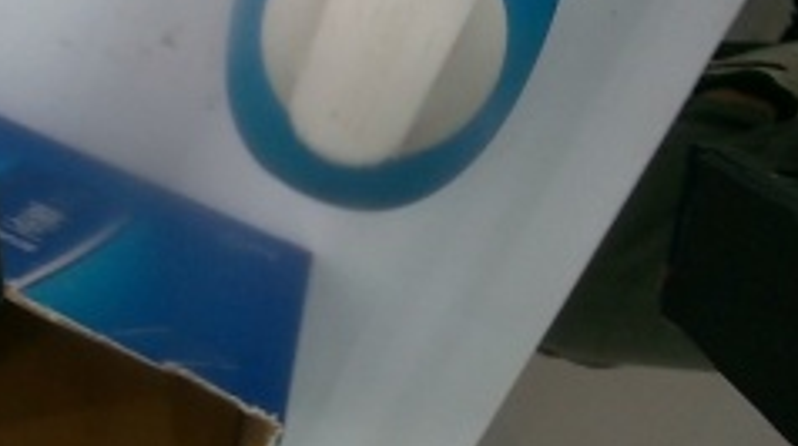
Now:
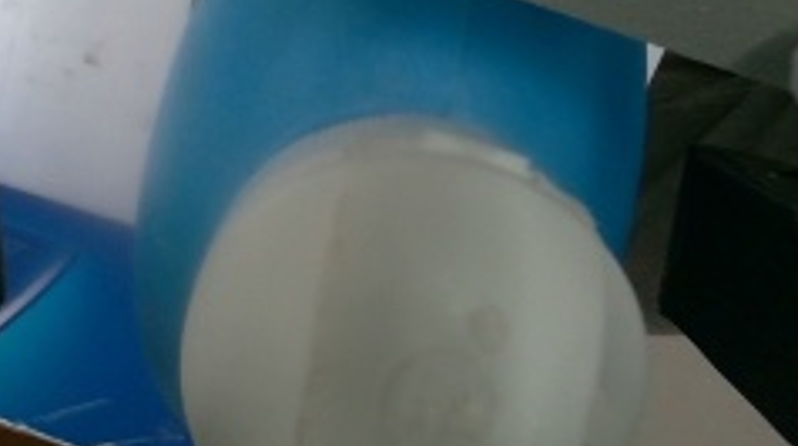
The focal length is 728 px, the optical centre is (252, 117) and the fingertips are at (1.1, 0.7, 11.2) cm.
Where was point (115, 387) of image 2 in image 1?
[174, 319]
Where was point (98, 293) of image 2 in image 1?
[154, 247]
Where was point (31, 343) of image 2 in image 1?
[104, 274]
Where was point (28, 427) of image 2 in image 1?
[107, 338]
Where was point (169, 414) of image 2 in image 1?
[224, 349]
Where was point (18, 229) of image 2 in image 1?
[85, 184]
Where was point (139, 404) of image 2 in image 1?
[195, 335]
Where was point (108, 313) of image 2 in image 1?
[168, 263]
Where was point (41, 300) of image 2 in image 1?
[110, 242]
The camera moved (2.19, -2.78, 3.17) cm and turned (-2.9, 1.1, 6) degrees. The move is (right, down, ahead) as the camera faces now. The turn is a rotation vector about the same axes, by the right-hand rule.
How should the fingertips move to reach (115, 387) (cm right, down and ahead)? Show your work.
Match in image 1: (174, 319)
Lens distortion: small
Without the rotation = (174, 319) rotated by (2.9, -1.1, -6) degrees = (180, 288)
Disparity in y = 288 - 387 = -99 px
Pixels from centre = 288 - 117 = 171 px
Depth = (focal length · move down - pixels from centre · move ahead) / disparity = (728 · (-2.78) - 171 · 3.17) / (-99) = (-2023.84 - 542.07) / (-99) = -2565.91 / (-99) = 25.9 cm
Right of the camera = (x - centre x) · depth / focal length = (115 - 252) · 25.9 / 728 = -4.9 cm
Down from the camera = (y - centre y) · depth / focal length = (387 - 117) · 25.9 / 728 = 9.6 cm
Offset = (right, down, depth) - fingertips = (-4.9, 9.6, 25.9) - (1.1, 0.7, 11.2) = (-6.0, 8.9, 14.7) cm
If I closed now, would that point be between the fingertips? no
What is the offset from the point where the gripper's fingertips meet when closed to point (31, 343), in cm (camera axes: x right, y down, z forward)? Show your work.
Match in image 1: (104, 274)
Lens distortion: small
Without the rotation = (104, 274) rotated by (2.9, -1.1, -6) degrees = (106, 252)
Disparity in y = 252 - 343 = -91 px
Pixels from centre = 252 - 117 = 135 px
Depth = (focal length · move down - pixels from centre · move ahead) / disparity = (728 · (-2.78) - 135 · 3.17) / (-91) = (-2023.84 - 427.95) / (-91) = -2451.79 / (-91) = 26.9 cm
Right of the camera = (x - centre x) · depth / focal length = (31 - 252) · 26.9 / 728 = -8.2 cm
Down from the camera = (y - centre y) · depth / focal length = (343 - 117) · 26.9 / 728 = 8.4 cm
Offset = (right, down, depth) - fingertips = (-8.2, 8.4, 26.9) - (1.1, 0.7, 11.2) = (-9.3, 7.7, 15.7) cm
If I closed now, would that point be between the fingertips? no
